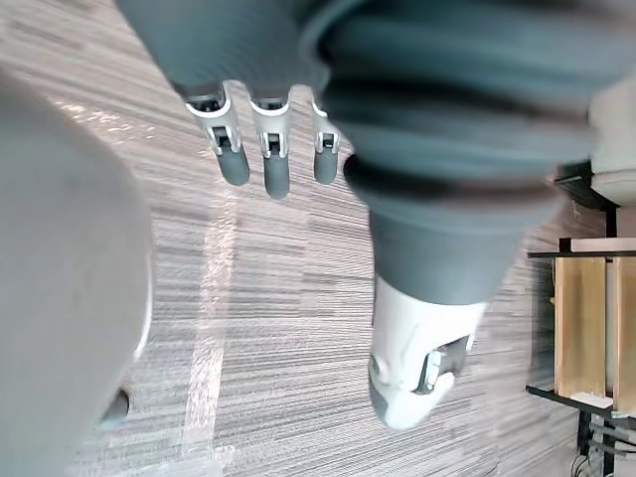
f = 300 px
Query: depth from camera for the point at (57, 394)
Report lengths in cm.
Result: Roughly 12.5 cm.
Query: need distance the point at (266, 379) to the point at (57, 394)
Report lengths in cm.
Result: Roughly 53.5 cm.
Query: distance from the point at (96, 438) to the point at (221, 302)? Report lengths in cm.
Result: Roughly 27.1 cm.
